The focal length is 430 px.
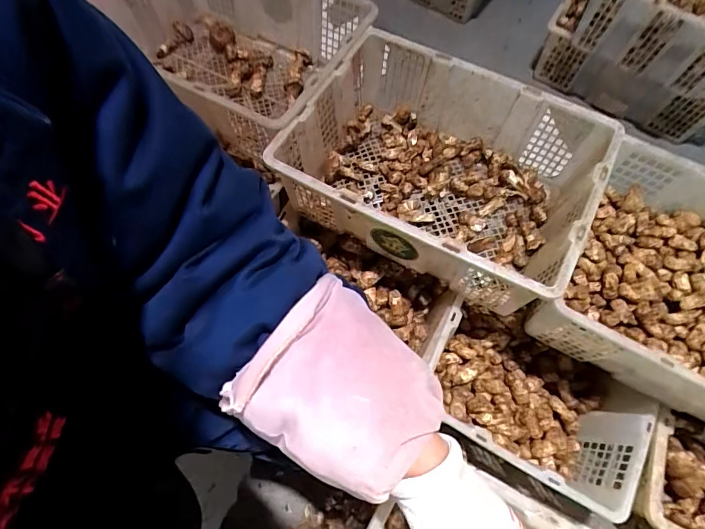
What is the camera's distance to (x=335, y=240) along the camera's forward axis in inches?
32.02

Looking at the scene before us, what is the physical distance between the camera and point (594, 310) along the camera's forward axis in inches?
26.50

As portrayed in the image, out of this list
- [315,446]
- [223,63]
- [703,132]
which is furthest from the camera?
[703,132]

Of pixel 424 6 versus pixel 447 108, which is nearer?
pixel 447 108

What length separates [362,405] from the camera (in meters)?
0.26

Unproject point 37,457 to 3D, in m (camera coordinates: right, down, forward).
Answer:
(-0.162, 0.099, 0.219)

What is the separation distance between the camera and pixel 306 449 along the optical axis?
0.27m

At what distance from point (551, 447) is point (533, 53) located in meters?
1.03

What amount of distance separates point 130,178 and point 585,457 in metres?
0.84

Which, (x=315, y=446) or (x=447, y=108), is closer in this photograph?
(x=315, y=446)

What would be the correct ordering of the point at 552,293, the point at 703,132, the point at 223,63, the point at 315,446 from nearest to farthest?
the point at 315,446 < the point at 552,293 < the point at 223,63 < the point at 703,132

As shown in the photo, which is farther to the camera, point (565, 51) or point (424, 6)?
point (424, 6)

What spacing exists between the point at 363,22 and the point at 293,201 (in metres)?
0.32

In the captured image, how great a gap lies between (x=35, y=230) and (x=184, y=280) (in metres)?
0.10

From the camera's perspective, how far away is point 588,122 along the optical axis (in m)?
0.69

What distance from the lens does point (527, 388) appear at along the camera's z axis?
0.77 m

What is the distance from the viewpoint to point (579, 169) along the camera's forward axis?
75.2 cm

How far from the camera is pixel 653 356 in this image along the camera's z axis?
0.55 meters

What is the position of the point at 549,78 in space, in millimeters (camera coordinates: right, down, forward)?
(522, -493, 1129)

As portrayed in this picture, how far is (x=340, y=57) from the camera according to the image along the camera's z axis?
28.25 inches

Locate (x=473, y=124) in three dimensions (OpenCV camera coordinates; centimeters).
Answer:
(23.0, -26.6, 81.0)

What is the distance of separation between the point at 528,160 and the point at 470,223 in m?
0.18

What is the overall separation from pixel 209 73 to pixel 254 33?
0.14m
